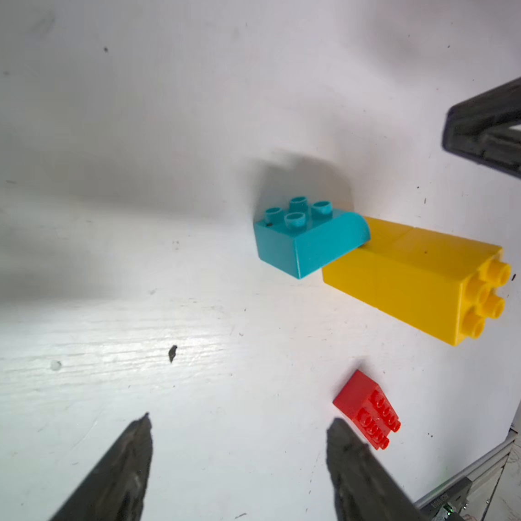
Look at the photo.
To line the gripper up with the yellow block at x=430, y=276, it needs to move 0.080 m to the right.
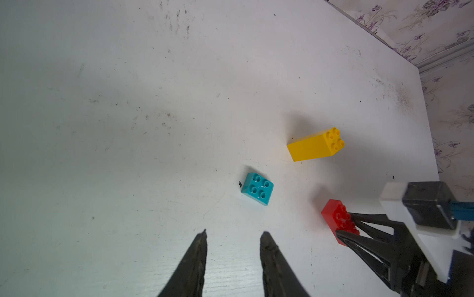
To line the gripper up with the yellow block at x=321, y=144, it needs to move 0.128 m to the right.
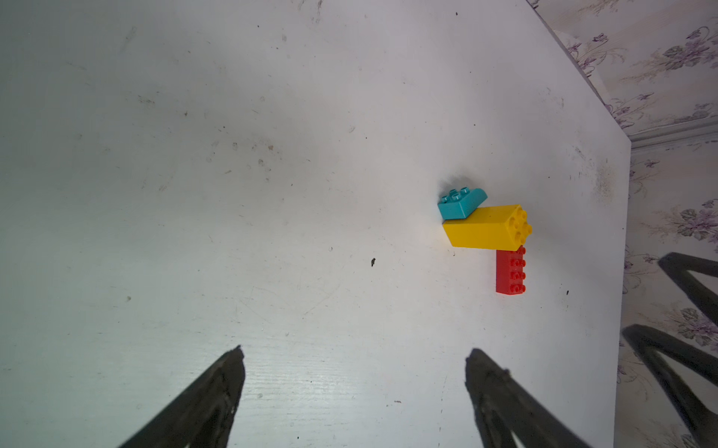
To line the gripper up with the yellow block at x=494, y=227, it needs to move 0.139 m to the right.
